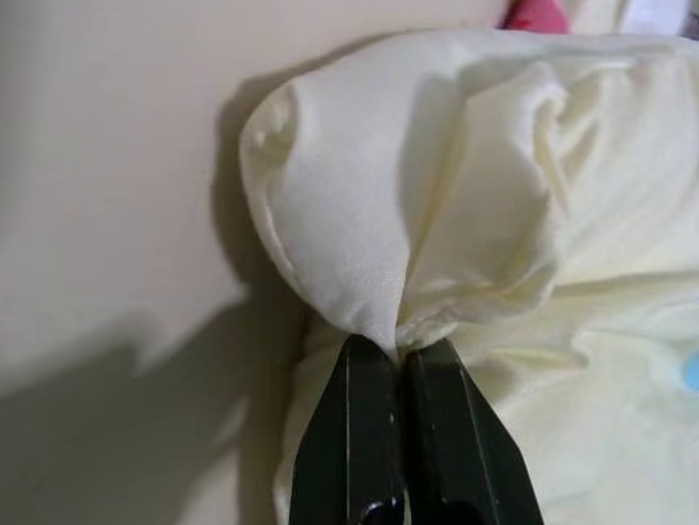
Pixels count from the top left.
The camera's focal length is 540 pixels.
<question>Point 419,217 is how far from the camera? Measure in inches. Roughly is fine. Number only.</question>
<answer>4</answer>
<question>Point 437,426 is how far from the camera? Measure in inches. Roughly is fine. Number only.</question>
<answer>3</answer>
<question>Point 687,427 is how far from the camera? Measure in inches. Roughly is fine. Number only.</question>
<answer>7</answer>
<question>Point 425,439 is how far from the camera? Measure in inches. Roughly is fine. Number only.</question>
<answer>3</answer>
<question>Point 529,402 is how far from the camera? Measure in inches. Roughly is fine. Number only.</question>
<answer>5</answer>
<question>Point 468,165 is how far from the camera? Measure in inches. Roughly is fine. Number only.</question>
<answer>4</answer>
